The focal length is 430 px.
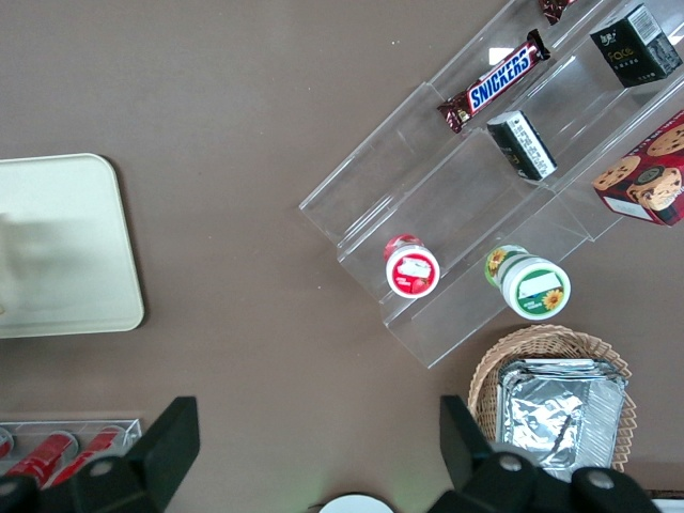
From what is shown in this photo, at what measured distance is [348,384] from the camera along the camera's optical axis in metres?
0.641

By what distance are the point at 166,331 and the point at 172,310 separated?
0.119ft

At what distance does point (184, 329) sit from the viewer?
0.630 metres

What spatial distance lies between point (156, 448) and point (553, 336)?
59.1 cm

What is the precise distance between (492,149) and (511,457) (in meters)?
0.507

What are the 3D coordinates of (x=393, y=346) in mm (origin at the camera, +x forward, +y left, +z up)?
(627, -67, -138)

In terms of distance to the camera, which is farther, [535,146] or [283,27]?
[283,27]

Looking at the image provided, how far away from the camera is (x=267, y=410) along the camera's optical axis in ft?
2.157

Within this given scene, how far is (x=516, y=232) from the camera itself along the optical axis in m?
0.495

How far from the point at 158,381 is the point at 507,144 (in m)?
0.589

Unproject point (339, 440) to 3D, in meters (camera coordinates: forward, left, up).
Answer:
(0.665, 0.014, -0.294)

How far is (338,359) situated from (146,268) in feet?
1.004

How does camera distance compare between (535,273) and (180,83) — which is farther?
(180,83)

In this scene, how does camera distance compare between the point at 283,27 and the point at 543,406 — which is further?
the point at 543,406

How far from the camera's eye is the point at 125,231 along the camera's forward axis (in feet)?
1.949

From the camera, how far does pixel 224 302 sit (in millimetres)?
617

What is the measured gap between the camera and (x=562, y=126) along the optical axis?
21.28 inches

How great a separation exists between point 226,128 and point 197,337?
305 mm

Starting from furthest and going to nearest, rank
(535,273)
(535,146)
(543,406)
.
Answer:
(543,406)
(535,146)
(535,273)

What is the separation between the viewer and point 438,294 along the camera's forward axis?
1.847 feet

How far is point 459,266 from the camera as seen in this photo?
0.571 meters

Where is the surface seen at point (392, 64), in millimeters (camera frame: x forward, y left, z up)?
(532, -55, 236)

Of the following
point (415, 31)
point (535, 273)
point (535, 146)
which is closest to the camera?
point (535, 273)
